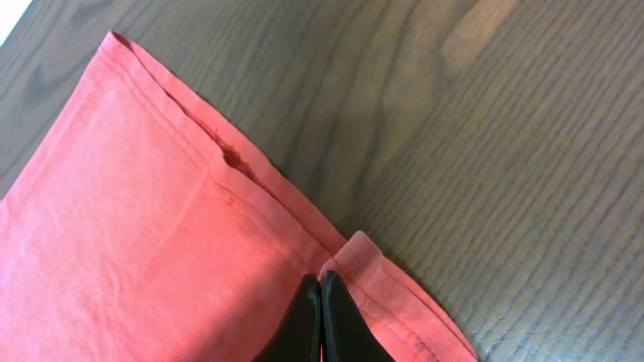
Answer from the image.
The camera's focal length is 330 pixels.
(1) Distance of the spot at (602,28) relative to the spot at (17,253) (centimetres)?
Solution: 38.8
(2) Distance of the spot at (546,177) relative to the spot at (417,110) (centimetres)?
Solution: 6.6
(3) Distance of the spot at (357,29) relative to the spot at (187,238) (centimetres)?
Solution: 15.8
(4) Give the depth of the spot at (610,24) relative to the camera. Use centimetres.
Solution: 14.5
